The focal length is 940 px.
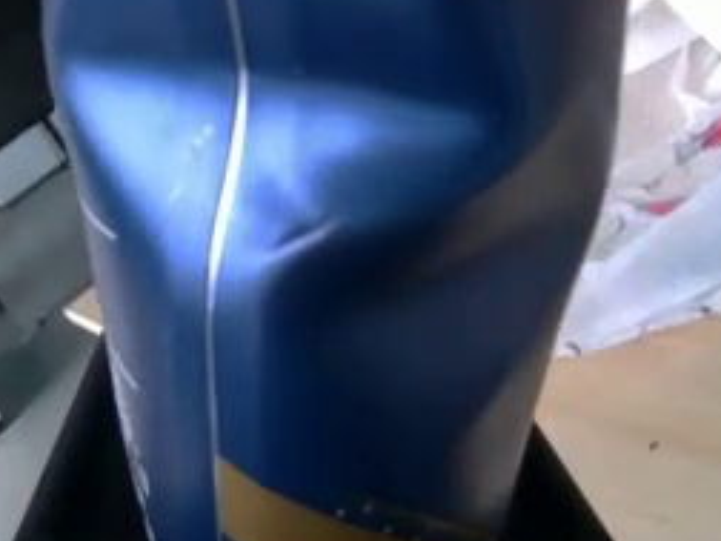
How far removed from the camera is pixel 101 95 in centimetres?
5.3

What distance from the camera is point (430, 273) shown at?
0.054 m

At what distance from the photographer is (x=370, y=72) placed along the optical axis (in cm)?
4.9

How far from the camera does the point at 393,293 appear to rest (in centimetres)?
5.3

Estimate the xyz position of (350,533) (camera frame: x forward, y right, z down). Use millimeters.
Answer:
(62, -1, 17)

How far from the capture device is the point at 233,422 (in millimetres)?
57

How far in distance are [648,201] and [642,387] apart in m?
0.160

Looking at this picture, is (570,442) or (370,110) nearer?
(370,110)

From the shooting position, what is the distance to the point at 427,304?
0.180 feet

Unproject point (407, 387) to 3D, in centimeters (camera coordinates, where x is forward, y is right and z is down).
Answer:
(5.7, 0.3, 0.7)

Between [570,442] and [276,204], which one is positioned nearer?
[276,204]

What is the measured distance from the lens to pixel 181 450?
60 mm

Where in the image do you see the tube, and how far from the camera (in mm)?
[341,173], 50 mm

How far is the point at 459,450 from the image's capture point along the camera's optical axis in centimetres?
6.2

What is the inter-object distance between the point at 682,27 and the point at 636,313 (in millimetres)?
263
